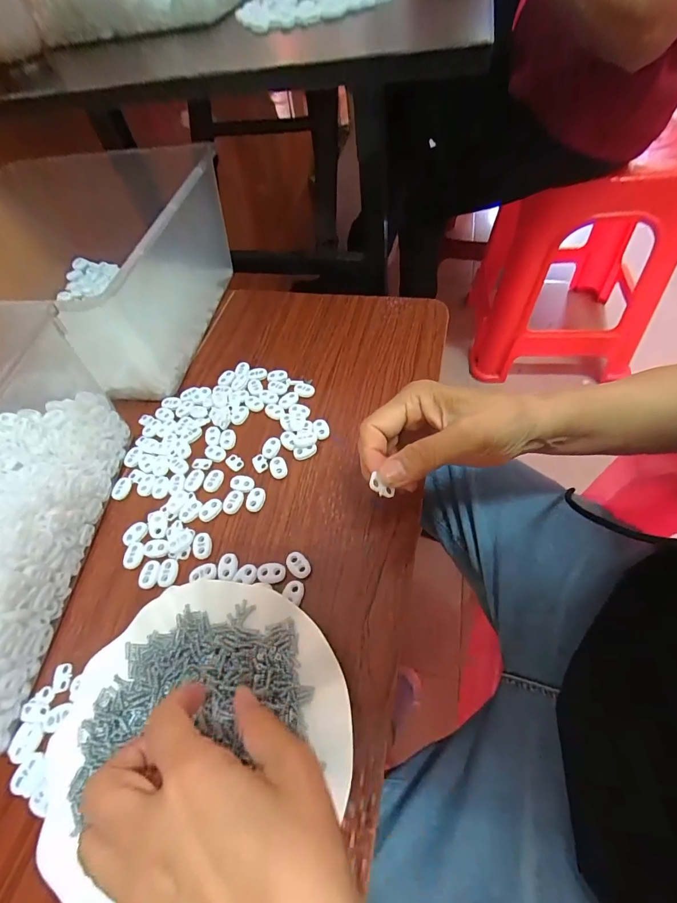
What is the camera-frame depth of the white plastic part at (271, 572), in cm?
30.8
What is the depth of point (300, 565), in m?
0.308
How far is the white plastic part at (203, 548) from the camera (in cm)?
32.8
